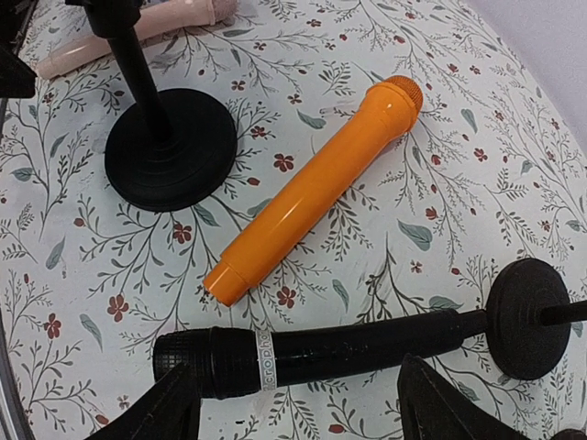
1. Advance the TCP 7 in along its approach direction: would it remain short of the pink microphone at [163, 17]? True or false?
True.
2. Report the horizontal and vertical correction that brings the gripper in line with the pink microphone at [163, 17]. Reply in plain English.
Lining the jaws up with the pink microphone at [163, 17] requires a translation of 5.4 in to the left and 6.5 in up.
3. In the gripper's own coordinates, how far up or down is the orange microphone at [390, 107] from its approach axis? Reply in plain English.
The up/down offset of the orange microphone at [390, 107] from the tool axis, in the gripper's own frame, is 2.7 in up.
